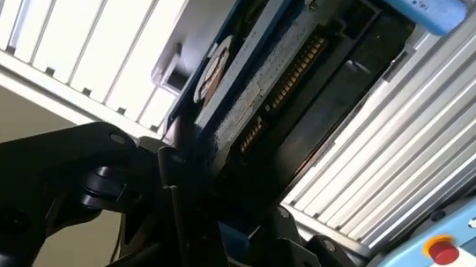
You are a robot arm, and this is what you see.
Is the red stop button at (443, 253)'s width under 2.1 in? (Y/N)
Y

